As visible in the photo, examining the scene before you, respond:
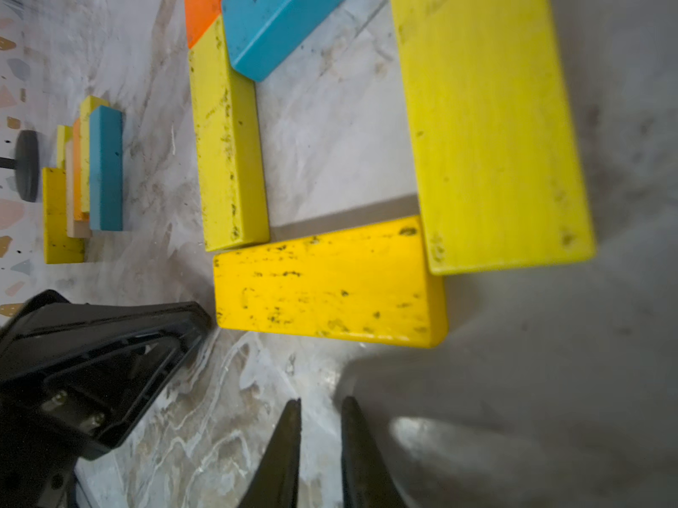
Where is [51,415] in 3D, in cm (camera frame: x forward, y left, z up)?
(11.9, 12.8, -6.7)

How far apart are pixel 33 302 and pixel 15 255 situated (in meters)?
0.625

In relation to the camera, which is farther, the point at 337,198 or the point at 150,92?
the point at 150,92

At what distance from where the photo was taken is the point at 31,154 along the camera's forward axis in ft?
1.413

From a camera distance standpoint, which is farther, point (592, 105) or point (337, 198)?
point (337, 198)

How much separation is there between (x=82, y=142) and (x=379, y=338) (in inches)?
11.99

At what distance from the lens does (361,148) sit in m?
0.094

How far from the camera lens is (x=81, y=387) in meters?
0.127

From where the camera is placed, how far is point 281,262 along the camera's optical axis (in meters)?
0.095

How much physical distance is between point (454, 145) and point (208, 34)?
11.7cm

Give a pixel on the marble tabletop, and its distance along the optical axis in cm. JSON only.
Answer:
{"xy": [318, 144], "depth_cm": 10.4}

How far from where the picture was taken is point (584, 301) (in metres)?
0.064

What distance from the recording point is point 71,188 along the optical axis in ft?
0.849

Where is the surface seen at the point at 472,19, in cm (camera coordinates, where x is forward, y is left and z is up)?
(6.2, -2.8, 4.7)

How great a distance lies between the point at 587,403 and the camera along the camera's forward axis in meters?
0.064

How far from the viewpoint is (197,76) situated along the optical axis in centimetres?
12.4

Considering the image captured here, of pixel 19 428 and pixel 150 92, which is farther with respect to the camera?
pixel 150 92

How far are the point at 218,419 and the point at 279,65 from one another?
0.160m
